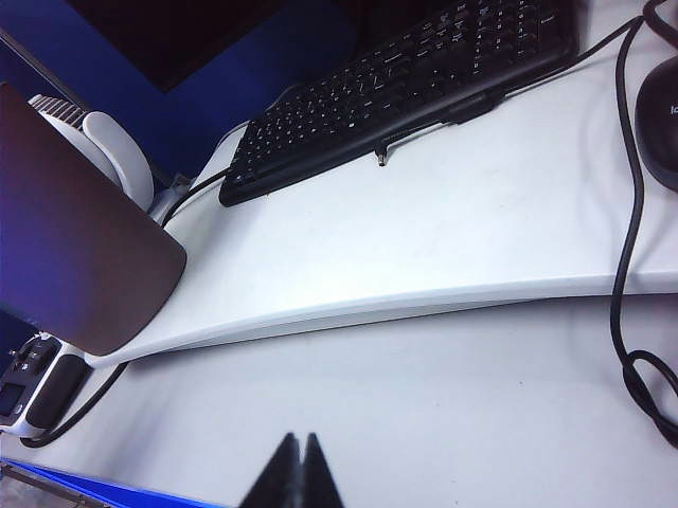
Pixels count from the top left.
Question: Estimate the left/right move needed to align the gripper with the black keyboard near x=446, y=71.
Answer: Right by 9.1 centimetres

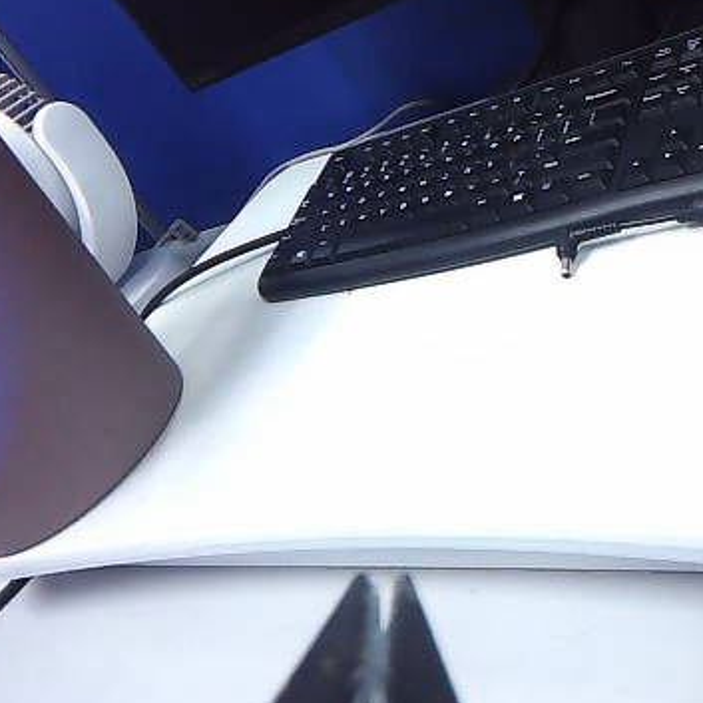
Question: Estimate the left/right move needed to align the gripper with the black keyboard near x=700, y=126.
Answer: Right by 12.5 centimetres

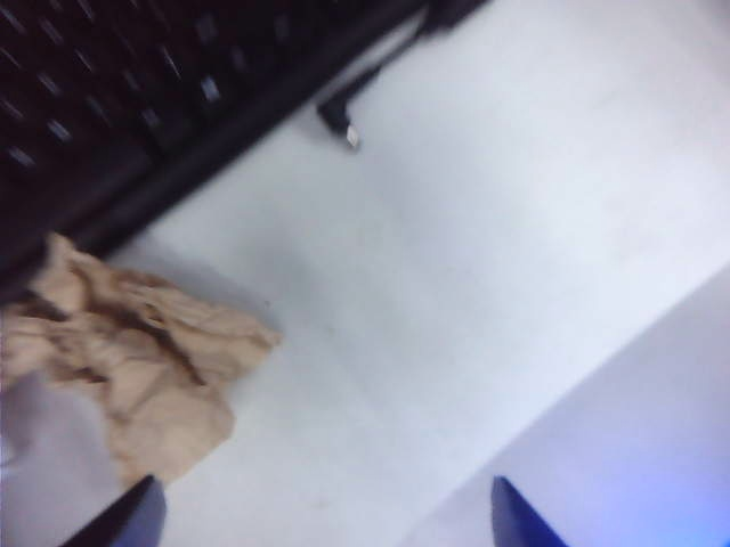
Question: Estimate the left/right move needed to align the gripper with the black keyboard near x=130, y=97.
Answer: Left by 9.7 centimetres

